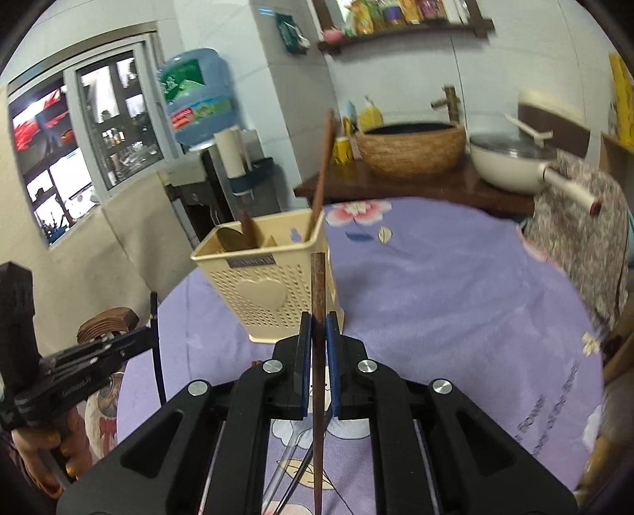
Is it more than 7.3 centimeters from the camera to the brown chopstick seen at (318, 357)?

Yep

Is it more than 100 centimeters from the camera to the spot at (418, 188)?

Nope

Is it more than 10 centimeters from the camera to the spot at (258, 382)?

Nope

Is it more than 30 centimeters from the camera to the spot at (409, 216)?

Yep

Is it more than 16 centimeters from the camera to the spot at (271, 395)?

Nope

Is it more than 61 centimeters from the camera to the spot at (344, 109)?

Yep

